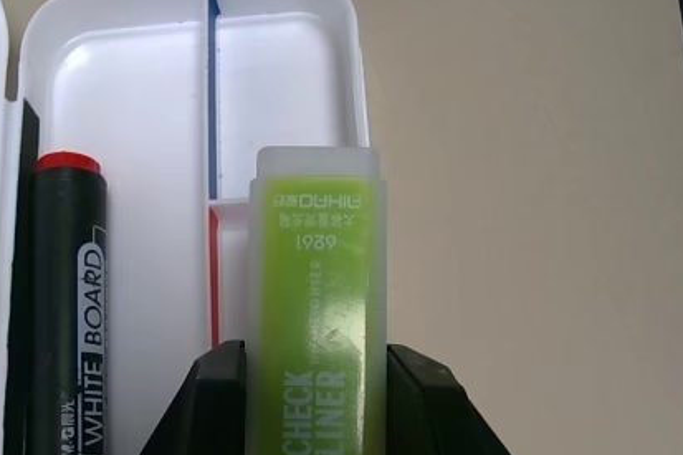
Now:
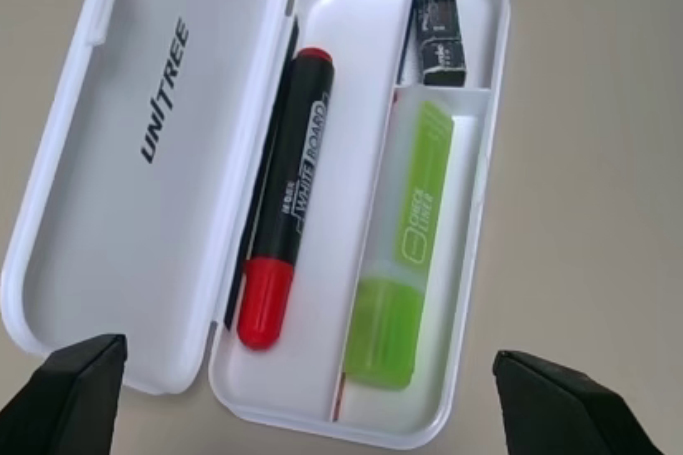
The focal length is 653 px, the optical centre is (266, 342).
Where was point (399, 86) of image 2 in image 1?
[215, 202]
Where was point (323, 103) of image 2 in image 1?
[96, 245]
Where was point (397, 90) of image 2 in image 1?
[214, 207]
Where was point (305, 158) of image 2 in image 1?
[83, 349]
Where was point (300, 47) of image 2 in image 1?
[42, 149]
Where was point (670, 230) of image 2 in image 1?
[668, 371]
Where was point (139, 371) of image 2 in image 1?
out of view
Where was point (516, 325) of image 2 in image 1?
out of view
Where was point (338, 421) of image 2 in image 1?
out of view
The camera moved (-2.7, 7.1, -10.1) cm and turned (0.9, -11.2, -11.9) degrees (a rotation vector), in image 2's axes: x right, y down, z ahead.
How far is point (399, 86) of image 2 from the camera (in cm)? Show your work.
Same point in image 1: (215, 202)
Lens distortion: small
Corrected for the turn = (215, 202) rotated by (-0.9, 11.2, 11.9) degrees = (371, 217)
Parallax in y = 217 - 86 = 131 px
Pixels from centre = 217 - 342 = -125 px
Depth = (focal length * move down - pixels from centre * move ahead) / parallax = (653 * 7.1 - (-125) * (-10.1)) / 131 = (4636.3 - 1262.5) / 131 = 3373.8 / 131 = 25.8 cm
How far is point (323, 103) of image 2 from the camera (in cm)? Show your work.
Same point in image 1: (96, 245)
Lens distortion: small
Corrected for the turn = (96, 245) rotated by (-0.9, 11.2, 11.9) degrees = (248, 239)
Parallax in y = 239 - 103 = 136 px
Pixels from centre = 239 - 342 = -103 px
Depth = (focal length * move down - pixels from centre * move ahead) / parallax = (653 * 7.1 - (-103) * (-10.1)) / 136 = (4636.3 - 1040.3) / 136 = 3596 / 136 = 26.4 cm
